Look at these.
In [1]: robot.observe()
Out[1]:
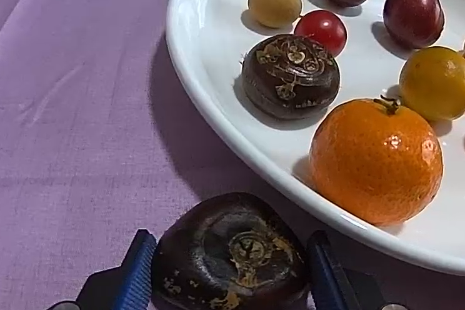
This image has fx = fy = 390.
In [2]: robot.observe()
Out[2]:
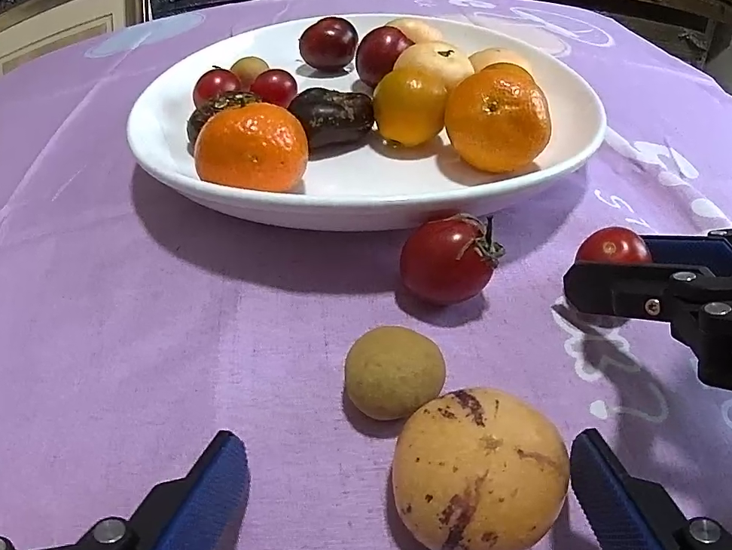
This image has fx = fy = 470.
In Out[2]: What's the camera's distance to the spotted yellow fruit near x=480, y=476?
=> Its depth is about 0.093 m.
